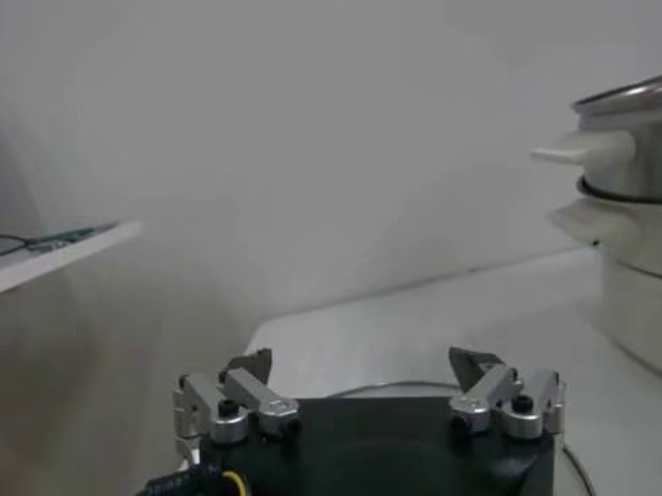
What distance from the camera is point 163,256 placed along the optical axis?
2.384 feet

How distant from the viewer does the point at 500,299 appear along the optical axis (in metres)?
0.559

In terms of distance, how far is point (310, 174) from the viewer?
67.1cm

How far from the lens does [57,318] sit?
2.539ft

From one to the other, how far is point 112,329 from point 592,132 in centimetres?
75.8

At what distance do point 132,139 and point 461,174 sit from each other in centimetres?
50.3

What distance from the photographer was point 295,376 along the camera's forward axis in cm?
50.4

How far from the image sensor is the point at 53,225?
0.736 metres

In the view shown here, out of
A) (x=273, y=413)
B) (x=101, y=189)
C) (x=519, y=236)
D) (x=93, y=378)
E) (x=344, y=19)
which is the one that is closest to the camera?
(x=273, y=413)

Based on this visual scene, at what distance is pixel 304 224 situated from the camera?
27.18 inches

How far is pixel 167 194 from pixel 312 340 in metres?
0.332

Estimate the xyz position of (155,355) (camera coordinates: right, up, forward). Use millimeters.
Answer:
(-304, -186, 770)

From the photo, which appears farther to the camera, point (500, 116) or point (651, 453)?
point (500, 116)

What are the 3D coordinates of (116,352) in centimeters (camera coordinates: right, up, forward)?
(-37.6, -18.3, 77.7)

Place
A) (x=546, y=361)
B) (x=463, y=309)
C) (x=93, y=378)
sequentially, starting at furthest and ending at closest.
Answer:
1. (x=93, y=378)
2. (x=463, y=309)
3. (x=546, y=361)

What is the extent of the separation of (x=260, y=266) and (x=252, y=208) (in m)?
0.094

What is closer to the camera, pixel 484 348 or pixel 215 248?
pixel 484 348

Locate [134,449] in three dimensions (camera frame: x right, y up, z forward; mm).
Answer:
(-367, -375, 821)

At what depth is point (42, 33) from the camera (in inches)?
26.22

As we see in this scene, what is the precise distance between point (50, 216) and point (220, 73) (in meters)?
0.371

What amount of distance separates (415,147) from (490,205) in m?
0.140

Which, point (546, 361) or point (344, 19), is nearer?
point (546, 361)

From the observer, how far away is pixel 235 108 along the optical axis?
0.660 metres
